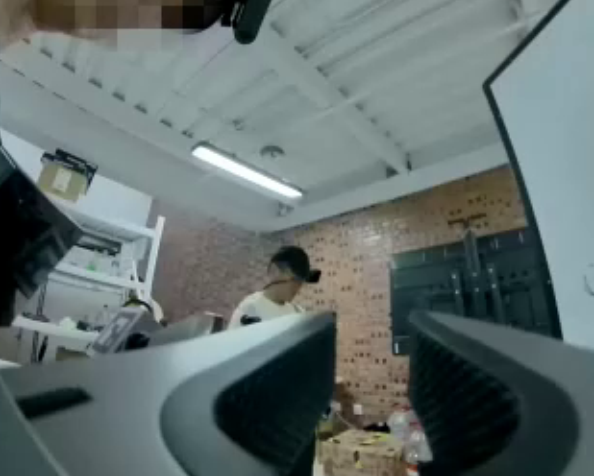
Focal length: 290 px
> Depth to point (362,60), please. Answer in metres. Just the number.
1.727
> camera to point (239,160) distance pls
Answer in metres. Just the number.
2.415
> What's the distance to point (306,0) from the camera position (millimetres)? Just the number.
1344
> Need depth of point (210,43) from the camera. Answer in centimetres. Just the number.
170.3
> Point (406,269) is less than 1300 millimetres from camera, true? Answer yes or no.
no
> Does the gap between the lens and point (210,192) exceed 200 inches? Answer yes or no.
no
